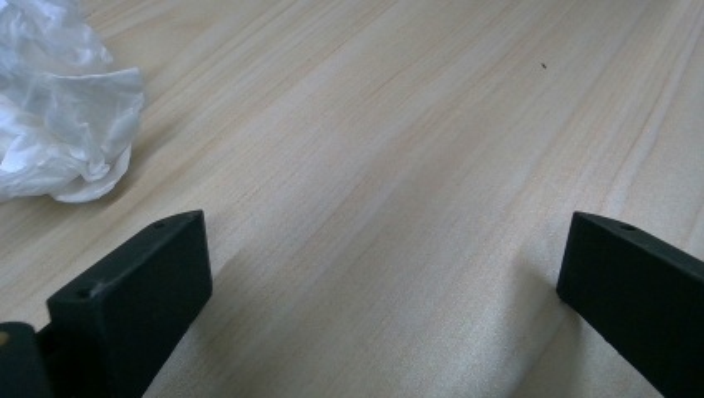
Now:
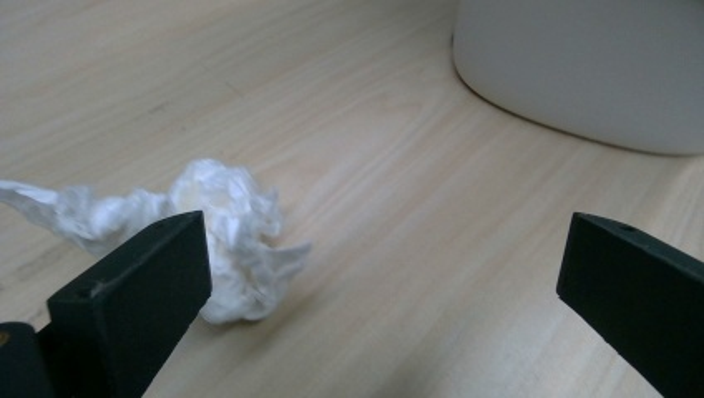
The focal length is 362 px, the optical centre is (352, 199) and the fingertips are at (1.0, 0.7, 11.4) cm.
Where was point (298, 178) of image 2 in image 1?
[171, 35]
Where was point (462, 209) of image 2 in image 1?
[392, 54]
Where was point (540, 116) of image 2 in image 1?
out of view
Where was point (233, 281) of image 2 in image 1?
[20, 139]
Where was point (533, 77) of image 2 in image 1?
out of view
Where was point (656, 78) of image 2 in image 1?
out of view
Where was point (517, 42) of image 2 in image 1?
out of view
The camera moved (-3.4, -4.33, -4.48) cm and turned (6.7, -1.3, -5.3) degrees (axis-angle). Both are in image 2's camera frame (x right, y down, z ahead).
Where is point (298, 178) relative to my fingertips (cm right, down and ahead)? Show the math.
Same point in image 1: (171, 35)
Lens distortion: small
With the camera's turn undone = (171, 35) rotated by (-6.7, 1.3, 5.3) degrees = (202, 71)
Parallax in y = 71 − 178 = -107 px
Pixels from centre = 71 − 199 = -128 px
Depth = (focal length × move down − pixels from centre × move ahead) ÷ parallax = (362 × (-4.33) − (-128) × (-4.48)) ÷ (-107) = (-1567.46 − 573.44) ÷ (-107) = -2140.9 ÷ (-107) = 20.0 cm
Right of the camera = (x − centre x) × depth ÷ focal length = (298 − 352) × 20.0 ÷ 362 = -3.0 cm
Down from the camera = (y − centre y) × depth ÷ focal length = (178 − 199) × 20.0 ÷ 362 = -1.2 cm
Offset = (right, down, depth) − fingertips = (-3.0, -1.2, 20.0) − (1.0, 0.7, 11.4) = (-4.0, -1.9, 8.6) cm
Between the fingers? no
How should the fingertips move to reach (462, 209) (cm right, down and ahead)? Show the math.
Same point in image 1: (392, 54)
Lens distortion: small
With the camera's turn undone = (392, 54) rotated by (-6.7, 1.3, 5.3) degrees = (410, 105)
Parallax in y = 105 − 209 = -104 px
Pixels from centre = 105 − 199 = -94 px
Depth = (focal length × move down − pixels from centre × move ahead) ÷ parallax = (362 × (-4.33) − (-94) × (-4.48)) ÷ (-104) = (-1567.46 − 421.12) ÷ (-104) = -1988.58 ÷ (-104) = 19.1 cm
Right of the camera = (x − centre x) × depth ÷ focal length = (462 − 352) × 19.1 ÷ 362 = 5.8 cm
Down from the camera = (y − centre y) × depth ÷ focal length = (209 − 199) × 19.1 ÷ 362 = 0.5 cm
Offset = (right, down, depth) − fingertips = (5.8, 0.5, 19.1) − (1.0, 0.7, 11.4) = (4.8, -0.2, 7.7) cm
Between the fingers? no
